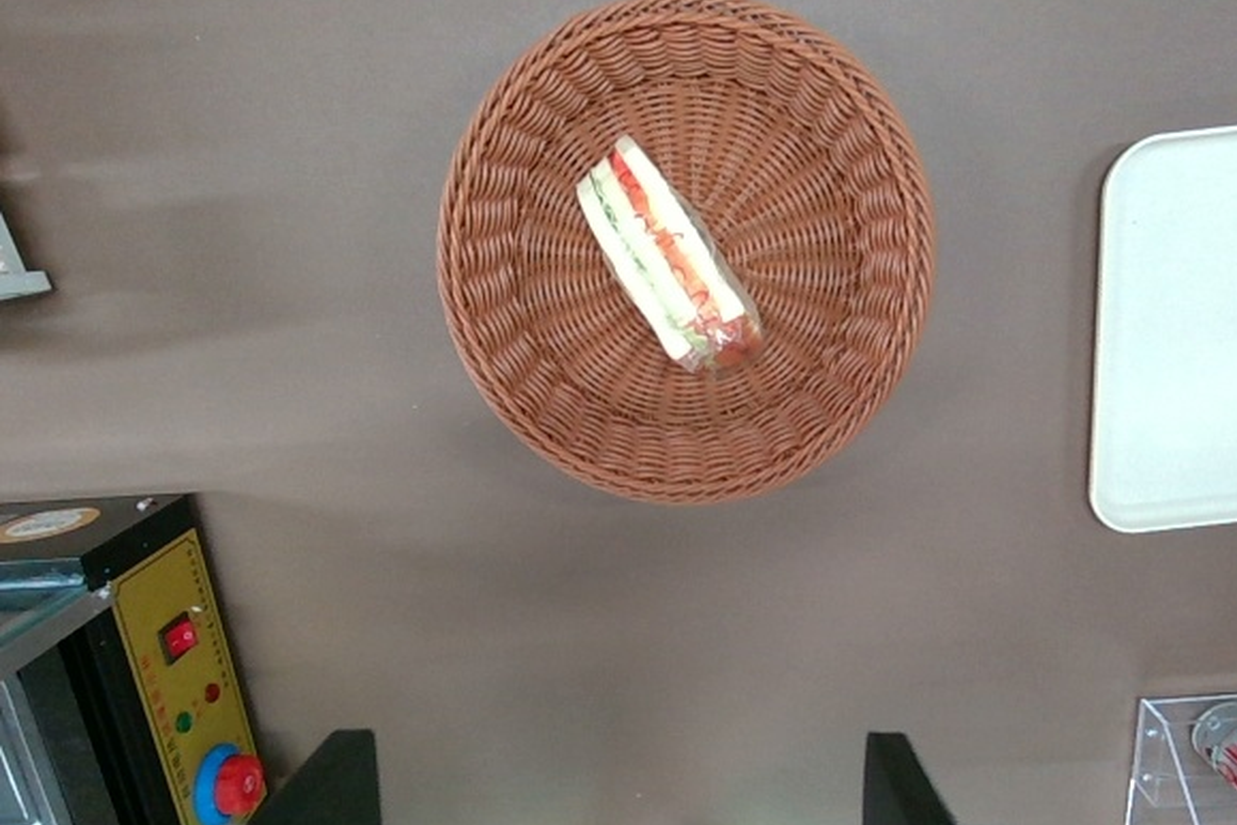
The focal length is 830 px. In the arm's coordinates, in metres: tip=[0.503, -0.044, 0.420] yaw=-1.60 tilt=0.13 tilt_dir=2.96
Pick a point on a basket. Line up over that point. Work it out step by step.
Basket: at (753, 110)
Spot straight below the gripper: (678, 381)
Offset right in the picture ≈ 0.047 m
Offset up in the picture ≈ 0.167 m
Picture right, in the arm's axes = (cos(yaw), sin(yaw)) = (cos(-1.60), sin(-1.60)) = (-0.029, -1.000)
Picture up, in the arm's axes = (-sin(yaw), cos(yaw)) = (1.000, -0.029)
Move = offset right × picture right + offset up × picture up = 0.047 × (-0.029, -1.000) + 0.167 × (1.000, -0.029) = (0.166, -0.052) m
Goal = tip + move = (0.503, -0.044) + (0.166, -0.052) = (0.669, -0.096) m
Length of the move = √(0.166² + (-0.052)²) = 0.174 m
Already lined up (within 0.02 m)? 0.174 ≥ 0.02, so no
